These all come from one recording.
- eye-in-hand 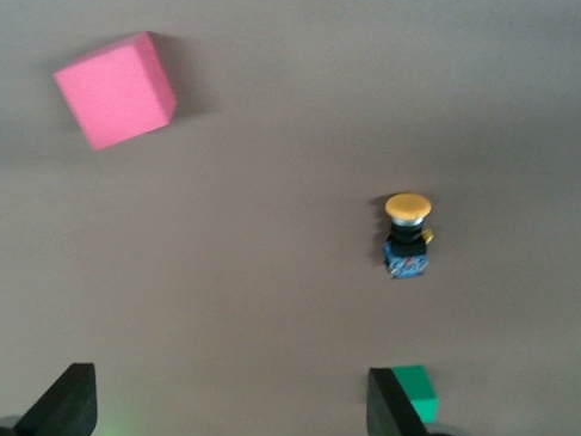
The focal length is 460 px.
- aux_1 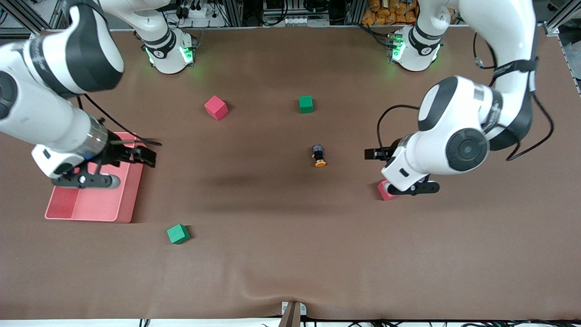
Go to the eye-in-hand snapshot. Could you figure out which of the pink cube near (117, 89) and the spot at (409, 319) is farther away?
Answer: The spot at (409, 319).
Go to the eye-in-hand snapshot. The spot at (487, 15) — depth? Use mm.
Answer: 370 millimeters.
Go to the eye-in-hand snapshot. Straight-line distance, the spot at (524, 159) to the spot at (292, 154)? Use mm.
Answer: 215 millimeters.
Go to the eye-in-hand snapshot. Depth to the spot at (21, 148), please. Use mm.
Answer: 381 millimeters.
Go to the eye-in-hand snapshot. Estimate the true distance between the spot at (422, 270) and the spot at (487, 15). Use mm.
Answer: 229 millimeters.
